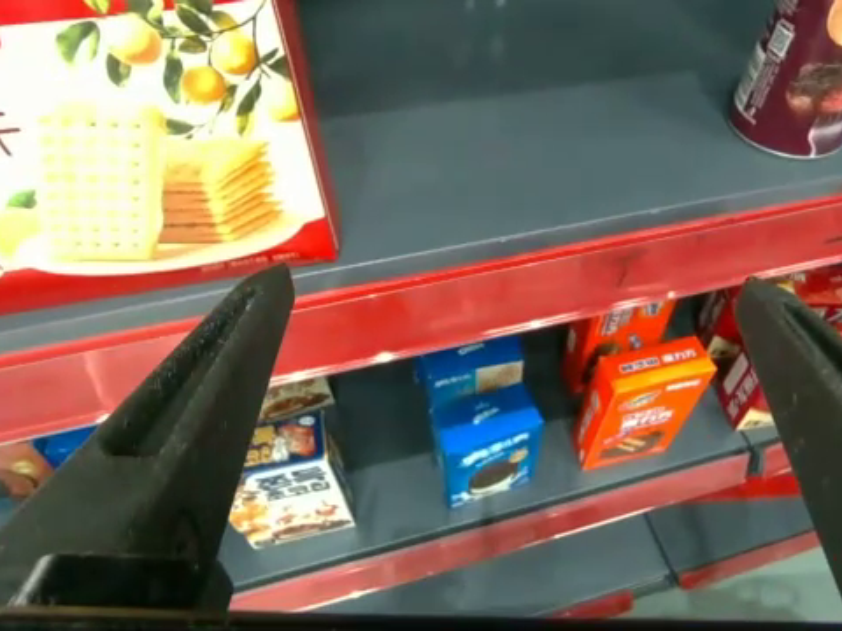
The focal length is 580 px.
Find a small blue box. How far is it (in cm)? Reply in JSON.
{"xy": [490, 423], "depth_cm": 53.1}
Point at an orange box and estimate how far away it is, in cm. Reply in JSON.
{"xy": [649, 384], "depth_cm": 52.1}
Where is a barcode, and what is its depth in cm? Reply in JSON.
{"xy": [781, 34], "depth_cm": 28.6}
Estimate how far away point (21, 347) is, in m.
0.251
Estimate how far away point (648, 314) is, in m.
0.590
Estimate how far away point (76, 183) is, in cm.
21.2
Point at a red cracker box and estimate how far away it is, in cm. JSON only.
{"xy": [114, 172], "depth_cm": 21.3}
